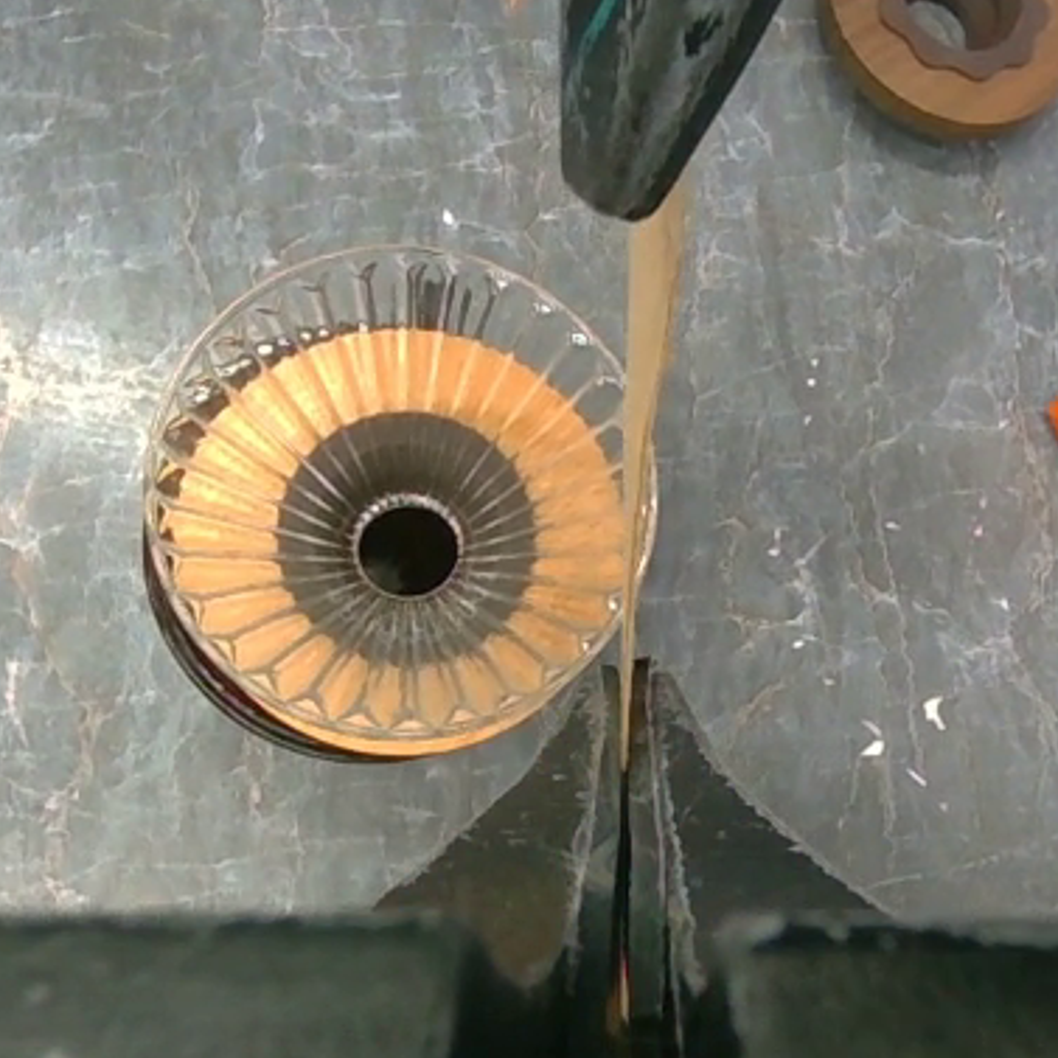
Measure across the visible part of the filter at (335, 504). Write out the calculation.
Real span: about 10.7 cm
Endpoints: (146, 509), (622, 497)
Span in the image = sqrt((622 - 146)^2 + (509 - 497)^2) = 476 px
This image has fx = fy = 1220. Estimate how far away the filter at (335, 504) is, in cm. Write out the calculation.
Depth = focal length * real span / span in the image = 1220 * 10.7 / 476 = 27.4 cm
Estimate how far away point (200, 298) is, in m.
0.37
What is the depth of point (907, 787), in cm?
39.9
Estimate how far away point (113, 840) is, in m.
0.34
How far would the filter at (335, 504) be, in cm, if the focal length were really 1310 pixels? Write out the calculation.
Depth = focal length * real span / span in the image = 1310 * 10.7 / 476 = 29.4 cm
